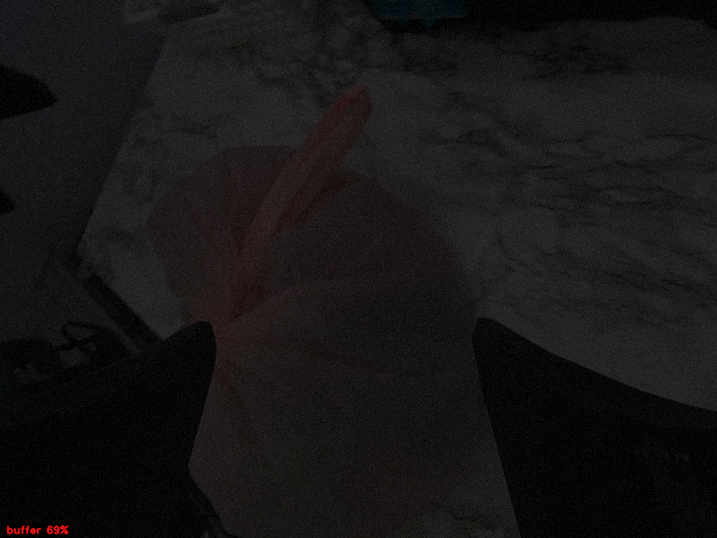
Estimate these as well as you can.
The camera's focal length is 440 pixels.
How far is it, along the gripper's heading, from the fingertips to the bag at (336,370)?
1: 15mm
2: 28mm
2: 28mm
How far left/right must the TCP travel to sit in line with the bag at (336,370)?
7mm to the left
